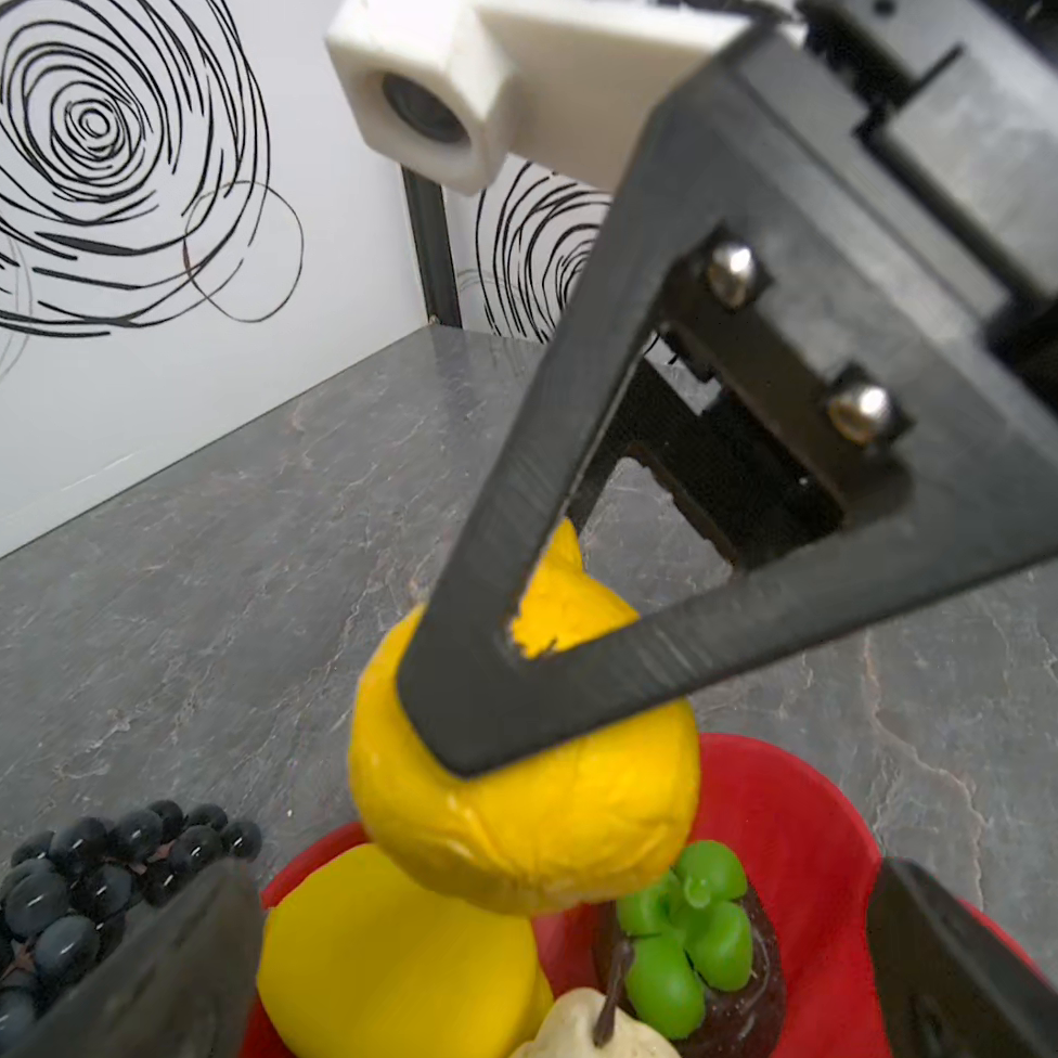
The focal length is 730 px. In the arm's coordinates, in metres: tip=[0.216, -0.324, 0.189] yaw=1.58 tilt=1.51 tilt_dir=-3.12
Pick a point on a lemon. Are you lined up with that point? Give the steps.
Lemon: pixel (555, 834)
Going straight down, the gripper lands at: (568, 884)
Error right in the image ≈ -0.001 m
Error up in the image ≈ 0.003 m
Image right, in the arm's axes = (cos(yaw), sin(yaw)) = (cos(1.58), sin(1.58)) = (-0.009, 1.000)
Image up, in the arm's axes = (-sin(yaw), cos(yaw)) = (-1.000, -0.009)
Move = error right × image right + error up × image up = -0.001 × (-0.009, 1.000) + 0.003 × (-1.000, -0.009) = (-0.003, -0.001) m
Goal = tip + move = (0.216, -0.324) + (-0.003, -0.001) = (0.213, -0.325) m
Length of the move = √((-0.003)² + (-0.001)²) = 0.003 m
Lined up (within 0.02 m)? 0.003 < 0.02, so yes
